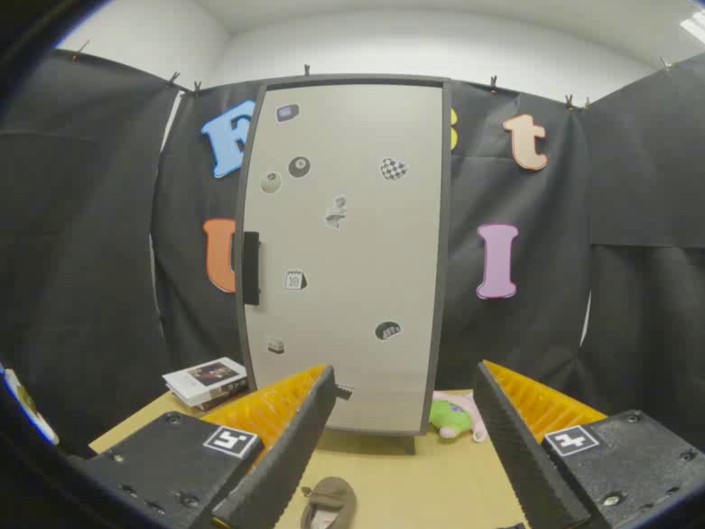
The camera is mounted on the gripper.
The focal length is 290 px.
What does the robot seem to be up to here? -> Probably approaching a closed cabinet
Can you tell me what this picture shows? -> A two-fingered gripper faces a tall pale cabinet with stickers on its closed door, with books, a brown shoe and a plush toy around it and black curtains with colourful letters behind.
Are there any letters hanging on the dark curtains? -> Yes, several colourful letters are hanging on the dark curtains.
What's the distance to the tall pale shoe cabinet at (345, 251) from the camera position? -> Looks like 0.525m.
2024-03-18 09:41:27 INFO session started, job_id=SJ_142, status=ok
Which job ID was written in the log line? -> SJ_142
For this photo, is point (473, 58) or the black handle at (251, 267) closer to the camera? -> the black handle at (251, 267)
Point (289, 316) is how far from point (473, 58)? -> Close to 1.464m.
